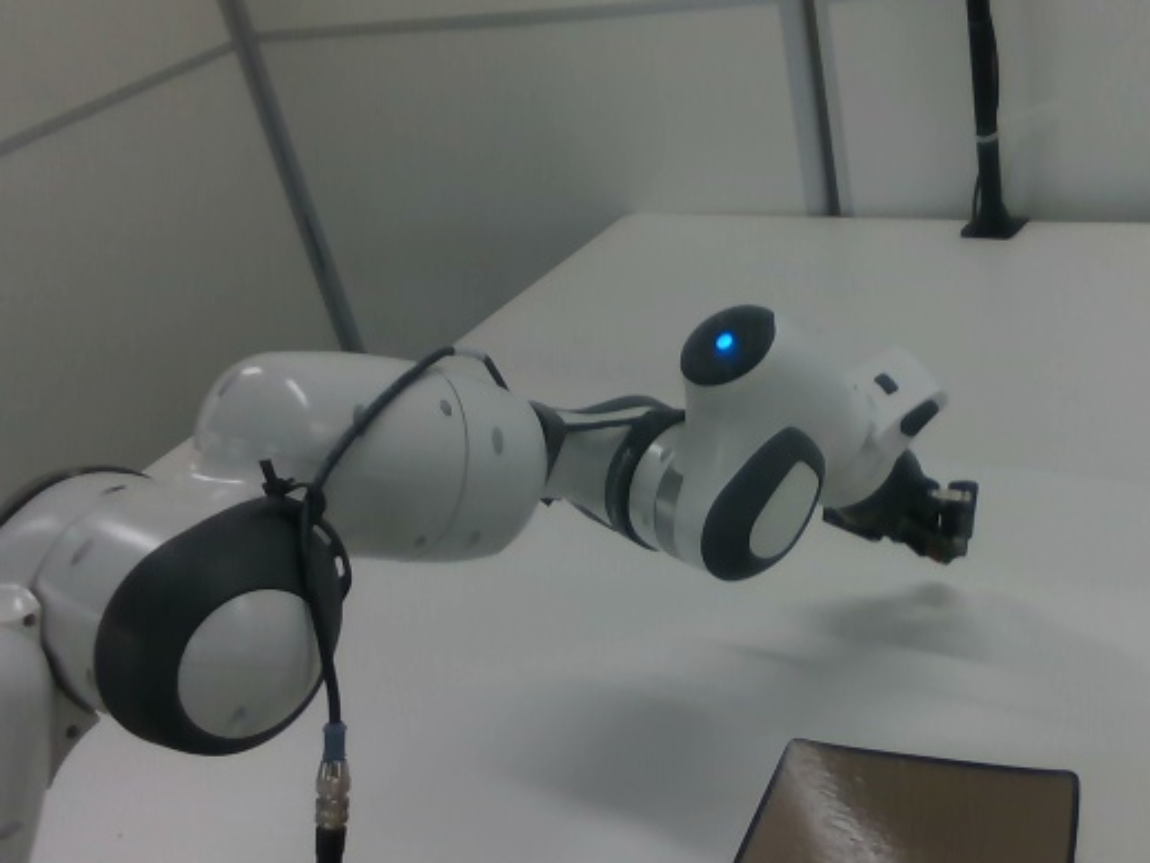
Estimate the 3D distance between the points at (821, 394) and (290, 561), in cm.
41.3
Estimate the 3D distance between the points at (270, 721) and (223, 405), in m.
0.16
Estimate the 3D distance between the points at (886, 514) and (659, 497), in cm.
20.7
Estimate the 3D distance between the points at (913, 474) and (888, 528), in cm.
8.1
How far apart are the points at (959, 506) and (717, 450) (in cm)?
25.4
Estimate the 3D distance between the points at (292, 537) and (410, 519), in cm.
9.1
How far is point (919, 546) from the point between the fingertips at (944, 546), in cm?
2.1
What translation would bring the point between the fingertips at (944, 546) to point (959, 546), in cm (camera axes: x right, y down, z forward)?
0.9, -0.1, -2.6
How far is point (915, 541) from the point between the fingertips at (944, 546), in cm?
2.8
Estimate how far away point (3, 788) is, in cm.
57.3
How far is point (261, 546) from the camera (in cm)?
59.2
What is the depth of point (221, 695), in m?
0.57
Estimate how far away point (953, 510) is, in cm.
105.5
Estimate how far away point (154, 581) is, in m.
0.57
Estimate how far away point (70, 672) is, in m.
0.60
